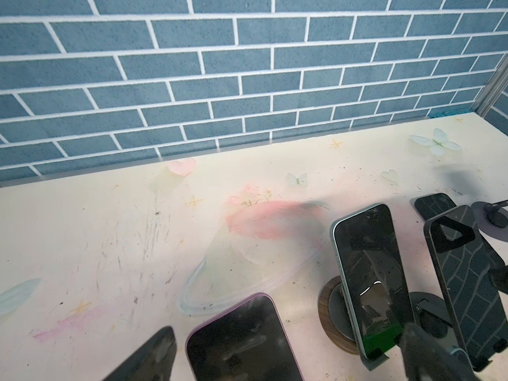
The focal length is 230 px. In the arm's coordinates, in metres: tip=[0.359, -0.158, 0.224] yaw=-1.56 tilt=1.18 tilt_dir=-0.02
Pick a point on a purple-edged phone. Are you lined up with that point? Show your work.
Purple-edged phone: pixel (241, 344)
Going straight down, the gripper lands at: (273, 373)
Offset right in the image ≈ -0.025 m
Offset up in the image ≈ 0.016 m
Image right, in the arm's axes = (cos(yaw), sin(yaw)) = (cos(-1.56), sin(-1.56)) = (0.011, -1.000)
Image up, in the arm's axes = (-sin(yaw), cos(yaw)) = (1.000, 0.011)
Move = offset right · image right + offset up · image up = -0.025 · (0.011, -1.000) + 0.016 · (1.000, 0.011) = (0.016, 0.025) m
New position = tip + move = (0.359, -0.158) + (0.016, 0.025) = (0.375, -0.133) m
Distance to move = √(0.016² + 0.025²) = 0.030 m
Lined up (within 0.02 m)? 0.030 ≥ 0.02, so no
